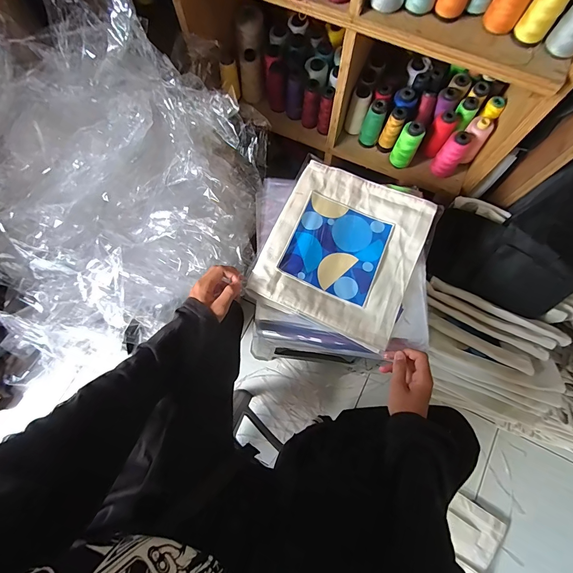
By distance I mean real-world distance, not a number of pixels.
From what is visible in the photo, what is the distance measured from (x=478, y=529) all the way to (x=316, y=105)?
1162 mm

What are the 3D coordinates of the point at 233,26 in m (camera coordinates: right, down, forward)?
(-0.121, -0.599, 0.768)

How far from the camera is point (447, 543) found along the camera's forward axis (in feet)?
1.199

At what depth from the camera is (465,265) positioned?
2.350ft

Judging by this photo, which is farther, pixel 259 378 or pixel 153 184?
pixel 259 378

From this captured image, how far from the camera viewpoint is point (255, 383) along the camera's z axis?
3.330ft

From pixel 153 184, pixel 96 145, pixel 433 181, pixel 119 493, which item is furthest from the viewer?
pixel 433 181

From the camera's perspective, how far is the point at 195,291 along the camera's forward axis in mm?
493

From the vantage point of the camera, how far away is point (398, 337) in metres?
0.552

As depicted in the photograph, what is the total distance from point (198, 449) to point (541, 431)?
91.2cm

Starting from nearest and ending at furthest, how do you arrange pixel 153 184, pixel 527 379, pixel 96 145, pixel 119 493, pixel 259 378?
pixel 119 493 → pixel 96 145 → pixel 153 184 → pixel 527 379 → pixel 259 378

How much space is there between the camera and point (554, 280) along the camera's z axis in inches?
26.46

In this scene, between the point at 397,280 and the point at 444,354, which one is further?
the point at 444,354

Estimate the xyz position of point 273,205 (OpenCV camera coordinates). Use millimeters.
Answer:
(-24, -149, 612)

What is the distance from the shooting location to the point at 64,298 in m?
0.528

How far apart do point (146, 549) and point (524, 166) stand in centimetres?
91.9

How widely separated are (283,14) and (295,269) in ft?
2.065

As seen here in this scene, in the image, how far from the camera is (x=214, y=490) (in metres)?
0.451

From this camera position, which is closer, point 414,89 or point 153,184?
point 153,184

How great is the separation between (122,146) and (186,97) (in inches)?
5.94

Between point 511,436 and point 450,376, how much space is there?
389 millimetres

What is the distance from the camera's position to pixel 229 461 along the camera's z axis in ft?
1.636

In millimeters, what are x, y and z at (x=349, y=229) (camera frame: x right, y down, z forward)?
(108, -99, 574)
